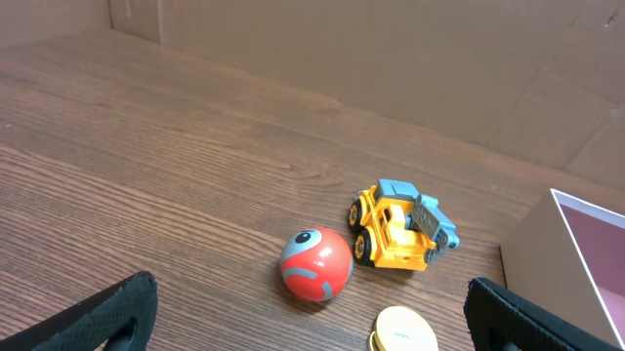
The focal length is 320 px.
1. How far the fingers are from the yellow toy truck (mm)? Answer in a sentence.
The gap between the jaw tips and the yellow toy truck is about 198 mm.
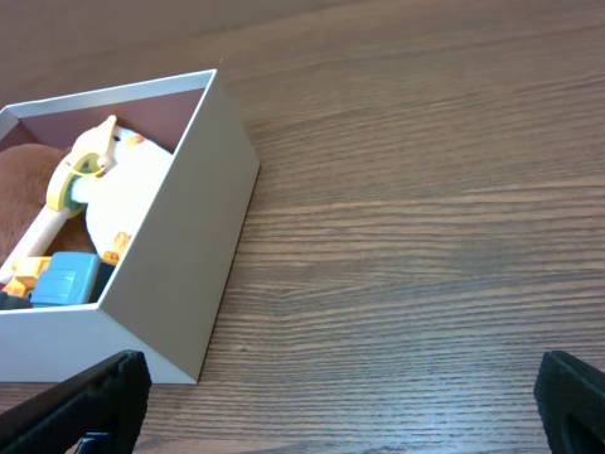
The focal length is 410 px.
2. How far the fingers are from the white strip at pixel (193,81) (mm)? Answer in a sentence.
The gap between the jaw tips and the white strip at pixel (193,81) is about 272 mm.
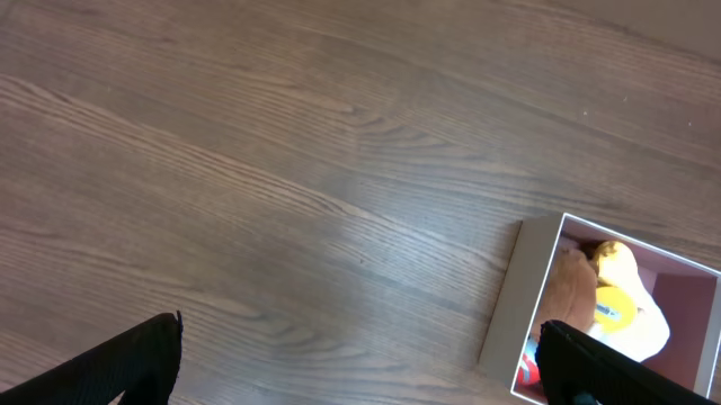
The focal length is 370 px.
3. How far the fingers are from the brown plush (mm)? Answer in a sentence.
The gap between the jaw tips and the brown plush is about 363 mm.
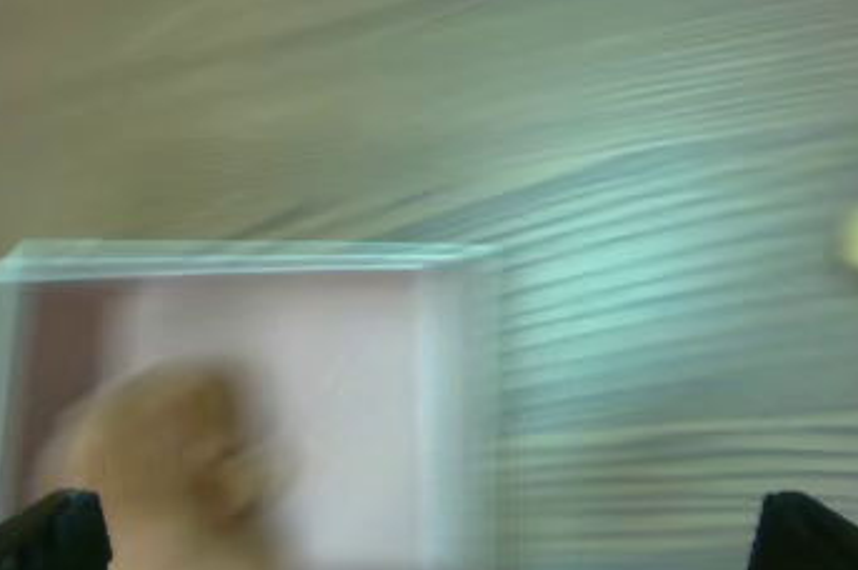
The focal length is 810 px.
4. How far the fingers are from the brown plush at pixel (153,446) (mm)? Answer in a sentence.
The gap between the jaw tips and the brown plush at pixel (153,446) is about 254 mm.
